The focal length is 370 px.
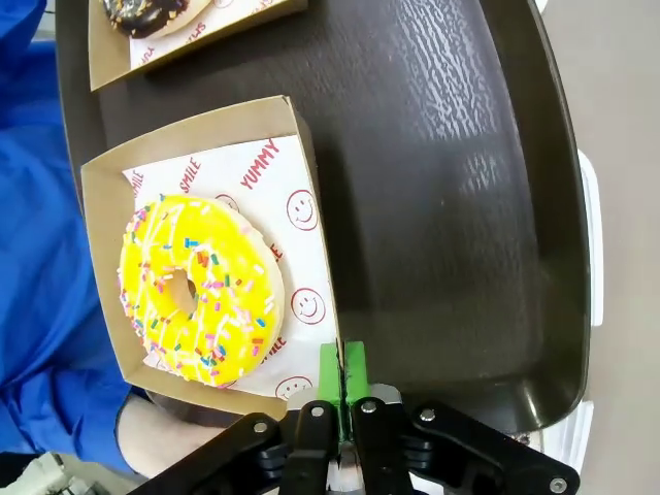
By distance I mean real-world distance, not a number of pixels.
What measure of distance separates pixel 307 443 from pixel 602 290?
0.329 m

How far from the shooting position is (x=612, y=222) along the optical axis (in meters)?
0.286

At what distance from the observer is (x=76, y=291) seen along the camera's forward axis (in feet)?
1.045

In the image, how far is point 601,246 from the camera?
27.6 centimetres

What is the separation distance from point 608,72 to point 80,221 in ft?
1.765

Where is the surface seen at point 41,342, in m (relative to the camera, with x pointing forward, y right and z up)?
(0.294, -0.295, -0.092)

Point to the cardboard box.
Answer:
[300,155]

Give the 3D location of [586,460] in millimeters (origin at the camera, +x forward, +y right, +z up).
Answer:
(348, 335, -271)

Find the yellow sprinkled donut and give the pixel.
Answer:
(201, 292)

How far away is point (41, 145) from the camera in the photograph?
29.8cm

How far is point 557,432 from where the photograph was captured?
34.9 cm

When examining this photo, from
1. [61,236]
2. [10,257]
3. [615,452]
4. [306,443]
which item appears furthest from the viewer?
[615,452]

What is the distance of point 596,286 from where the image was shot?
284mm

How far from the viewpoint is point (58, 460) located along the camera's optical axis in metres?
4.294

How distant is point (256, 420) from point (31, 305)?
32.5cm

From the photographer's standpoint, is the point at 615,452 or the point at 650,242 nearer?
the point at 650,242

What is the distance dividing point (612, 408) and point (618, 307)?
0.444ft

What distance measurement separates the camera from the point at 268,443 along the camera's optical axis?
0.093m

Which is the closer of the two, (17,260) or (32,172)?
(17,260)
